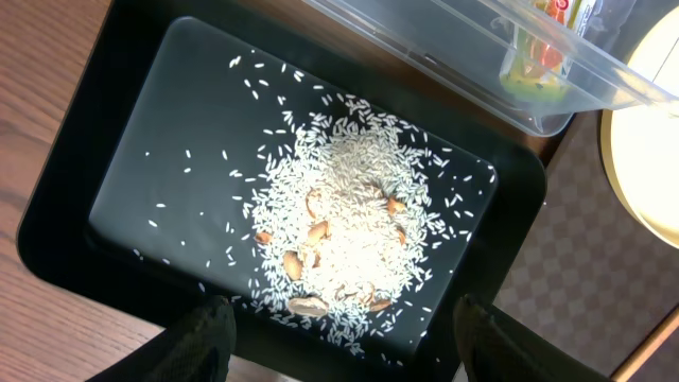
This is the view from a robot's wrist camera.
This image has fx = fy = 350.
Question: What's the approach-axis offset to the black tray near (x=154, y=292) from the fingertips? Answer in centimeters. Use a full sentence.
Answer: Along where the gripper points, the separation between its tips and the black tray near (x=154, y=292) is 10.0 centimeters.

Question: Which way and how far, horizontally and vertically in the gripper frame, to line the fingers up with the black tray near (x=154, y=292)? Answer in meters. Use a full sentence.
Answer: To center the black tray near (x=154, y=292) on the tool axis, the gripper moves 0.122 meters left and 0.085 meters down.

